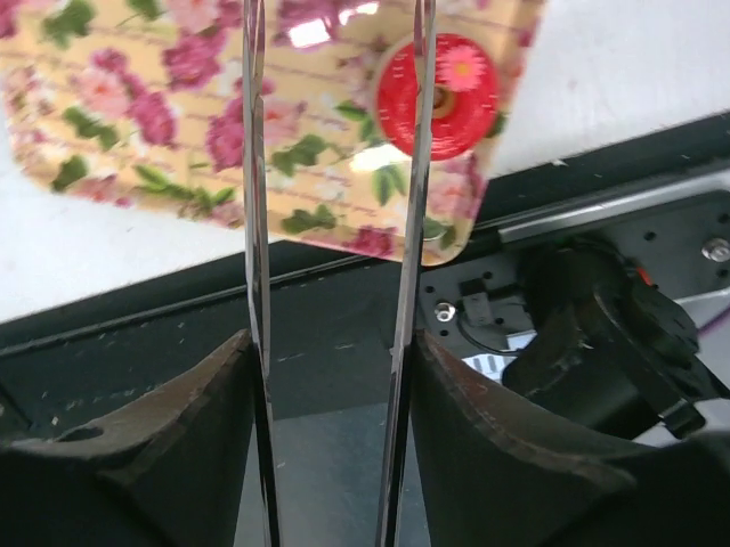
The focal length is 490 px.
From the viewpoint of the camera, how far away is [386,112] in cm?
26.1

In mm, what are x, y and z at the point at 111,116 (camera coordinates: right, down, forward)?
(-160, -99, 300)

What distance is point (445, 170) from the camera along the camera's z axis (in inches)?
11.97

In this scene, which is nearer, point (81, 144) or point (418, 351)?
point (418, 351)

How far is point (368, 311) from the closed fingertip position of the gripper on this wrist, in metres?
0.222

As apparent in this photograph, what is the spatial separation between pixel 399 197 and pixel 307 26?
112 mm

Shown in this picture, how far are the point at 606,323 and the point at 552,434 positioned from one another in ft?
0.592

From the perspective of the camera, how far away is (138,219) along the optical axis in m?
0.342

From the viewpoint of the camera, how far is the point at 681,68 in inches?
10.60

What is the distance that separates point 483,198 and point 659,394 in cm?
16.0

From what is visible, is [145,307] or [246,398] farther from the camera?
[145,307]

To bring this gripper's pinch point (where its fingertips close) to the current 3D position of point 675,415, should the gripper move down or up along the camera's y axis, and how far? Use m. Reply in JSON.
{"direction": "down", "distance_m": 0.038}

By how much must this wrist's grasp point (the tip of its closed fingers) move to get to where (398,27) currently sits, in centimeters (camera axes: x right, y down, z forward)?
(2.8, -15.0, 11.4)

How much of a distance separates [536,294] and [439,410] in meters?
0.229

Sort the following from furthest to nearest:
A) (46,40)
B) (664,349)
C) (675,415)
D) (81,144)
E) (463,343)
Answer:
(463,343), (81,144), (46,40), (664,349), (675,415)

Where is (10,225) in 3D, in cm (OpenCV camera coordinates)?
(-26.6, -3.6, 35.2)

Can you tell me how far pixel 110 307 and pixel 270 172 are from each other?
0.194 meters

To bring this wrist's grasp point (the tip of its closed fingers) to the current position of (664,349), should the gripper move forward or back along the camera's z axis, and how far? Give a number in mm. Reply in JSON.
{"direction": "forward", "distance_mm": 75}

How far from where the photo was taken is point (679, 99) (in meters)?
0.277

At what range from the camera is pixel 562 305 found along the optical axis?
279 millimetres

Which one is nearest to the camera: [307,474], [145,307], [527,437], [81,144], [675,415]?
[527,437]

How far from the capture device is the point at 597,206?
31.9 cm

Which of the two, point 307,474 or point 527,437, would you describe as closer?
point 527,437

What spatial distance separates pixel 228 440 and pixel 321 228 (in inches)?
9.14

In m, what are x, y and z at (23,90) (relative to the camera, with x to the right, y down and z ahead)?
(-0.213, -0.114, 0.292)

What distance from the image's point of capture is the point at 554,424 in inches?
3.19

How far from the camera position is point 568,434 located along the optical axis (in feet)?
0.240
